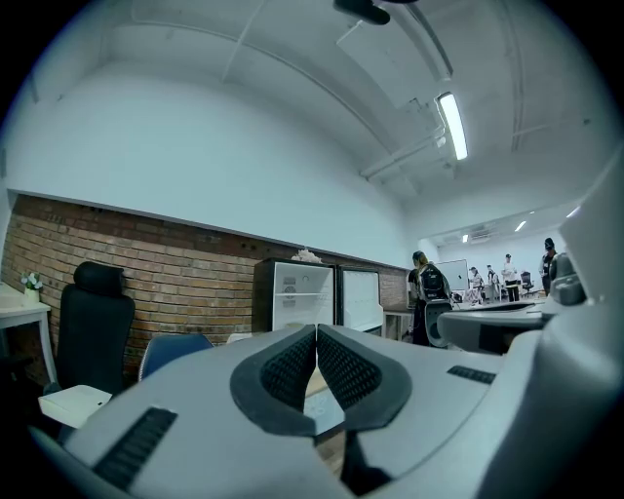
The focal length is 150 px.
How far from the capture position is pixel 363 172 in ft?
6.965

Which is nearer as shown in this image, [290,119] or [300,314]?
[300,314]

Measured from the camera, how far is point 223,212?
868mm

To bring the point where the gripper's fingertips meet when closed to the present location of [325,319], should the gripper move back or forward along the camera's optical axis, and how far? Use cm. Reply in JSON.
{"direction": "forward", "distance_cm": 79.8}

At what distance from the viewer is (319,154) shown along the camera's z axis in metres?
1.595

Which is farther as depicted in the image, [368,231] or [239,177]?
[368,231]

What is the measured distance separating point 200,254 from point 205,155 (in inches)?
28.19

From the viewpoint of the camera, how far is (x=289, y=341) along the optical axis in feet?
0.266

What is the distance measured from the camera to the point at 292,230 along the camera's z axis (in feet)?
3.919

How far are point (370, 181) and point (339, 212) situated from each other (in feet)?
4.046

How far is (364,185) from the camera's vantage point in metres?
2.147

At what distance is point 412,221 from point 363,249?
229.0cm

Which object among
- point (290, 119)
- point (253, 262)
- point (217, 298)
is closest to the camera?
point (217, 298)

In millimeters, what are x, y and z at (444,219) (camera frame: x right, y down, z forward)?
(2831, -668, 2549)

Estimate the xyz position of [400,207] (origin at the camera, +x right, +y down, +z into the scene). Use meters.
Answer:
(2.072, -1.041, 3.158)

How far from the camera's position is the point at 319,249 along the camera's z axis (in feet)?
4.410

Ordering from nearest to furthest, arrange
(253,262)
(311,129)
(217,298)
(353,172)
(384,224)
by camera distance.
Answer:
(217,298)
(253,262)
(311,129)
(353,172)
(384,224)

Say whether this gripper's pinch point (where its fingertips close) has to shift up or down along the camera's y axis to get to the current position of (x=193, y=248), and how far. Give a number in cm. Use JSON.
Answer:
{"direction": "up", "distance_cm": 7.0}

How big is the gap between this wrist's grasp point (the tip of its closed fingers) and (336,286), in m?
0.823

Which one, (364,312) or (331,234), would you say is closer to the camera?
(364,312)

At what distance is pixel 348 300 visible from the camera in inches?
35.45

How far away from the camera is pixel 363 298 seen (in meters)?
0.976

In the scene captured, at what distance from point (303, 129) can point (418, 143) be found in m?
1.502

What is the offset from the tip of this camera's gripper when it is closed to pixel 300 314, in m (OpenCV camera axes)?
(-0.098, 0.395, 0.871)

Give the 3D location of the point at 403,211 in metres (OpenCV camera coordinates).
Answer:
(2.203, -0.975, 3.241)

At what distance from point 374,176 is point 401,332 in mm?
3072

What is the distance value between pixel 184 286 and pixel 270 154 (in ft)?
4.095
